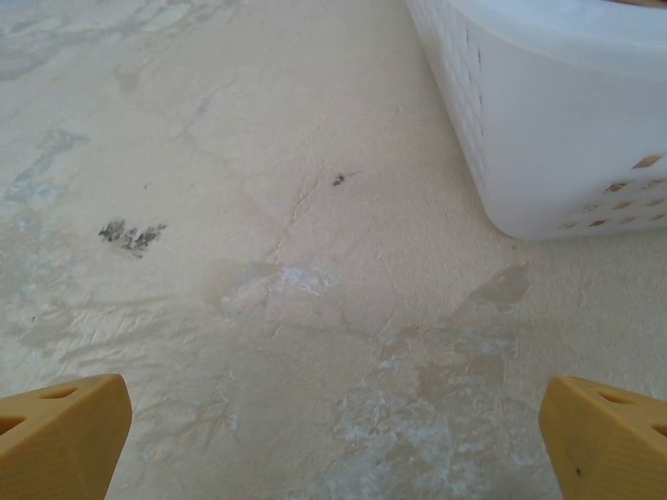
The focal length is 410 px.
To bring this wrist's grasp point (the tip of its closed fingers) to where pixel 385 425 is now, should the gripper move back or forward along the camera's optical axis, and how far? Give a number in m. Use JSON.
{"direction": "forward", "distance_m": 0.038}

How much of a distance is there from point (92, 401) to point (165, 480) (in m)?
0.064

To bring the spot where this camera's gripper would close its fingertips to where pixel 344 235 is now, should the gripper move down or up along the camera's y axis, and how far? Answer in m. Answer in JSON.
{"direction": "up", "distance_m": 0.039}

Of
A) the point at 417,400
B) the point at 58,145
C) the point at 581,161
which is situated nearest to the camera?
the point at 581,161

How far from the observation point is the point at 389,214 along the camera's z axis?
0.590ft

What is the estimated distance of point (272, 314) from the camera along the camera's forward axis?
0.158 m

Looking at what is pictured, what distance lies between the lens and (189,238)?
18.4 centimetres

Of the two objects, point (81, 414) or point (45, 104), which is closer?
point (81, 414)

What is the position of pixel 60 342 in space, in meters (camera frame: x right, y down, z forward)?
(-0.107, 0.037, 0.160)

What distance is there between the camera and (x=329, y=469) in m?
0.126

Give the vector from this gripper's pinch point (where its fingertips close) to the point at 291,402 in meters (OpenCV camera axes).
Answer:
(-0.014, 0.019, 0.045)

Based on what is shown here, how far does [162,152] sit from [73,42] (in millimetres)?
163

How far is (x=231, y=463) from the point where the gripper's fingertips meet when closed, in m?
0.060

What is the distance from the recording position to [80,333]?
0.162m

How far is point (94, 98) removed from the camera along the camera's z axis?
25.5 cm

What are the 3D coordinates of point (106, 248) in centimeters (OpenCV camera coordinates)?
(-10.2, 0.0, 18.5)

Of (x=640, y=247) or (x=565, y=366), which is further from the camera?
(x=640, y=247)

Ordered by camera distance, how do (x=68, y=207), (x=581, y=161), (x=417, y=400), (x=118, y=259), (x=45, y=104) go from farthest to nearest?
(x=45, y=104)
(x=68, y=207)
(x=118, y=259)
(x=417, y=400)
(x=581, y=161)

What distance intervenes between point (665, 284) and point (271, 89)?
8.33 inches

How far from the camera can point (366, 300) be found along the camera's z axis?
6.20 inches

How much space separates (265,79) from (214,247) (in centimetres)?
12.3

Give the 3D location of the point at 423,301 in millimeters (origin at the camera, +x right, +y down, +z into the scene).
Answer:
(35, 20, 155)

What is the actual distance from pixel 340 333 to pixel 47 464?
9.6 cm

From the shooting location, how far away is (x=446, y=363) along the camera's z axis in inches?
5.56

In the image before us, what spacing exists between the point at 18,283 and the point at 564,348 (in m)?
0.222

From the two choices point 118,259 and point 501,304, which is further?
point 118,259

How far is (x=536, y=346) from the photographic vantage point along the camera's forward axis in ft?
0.463
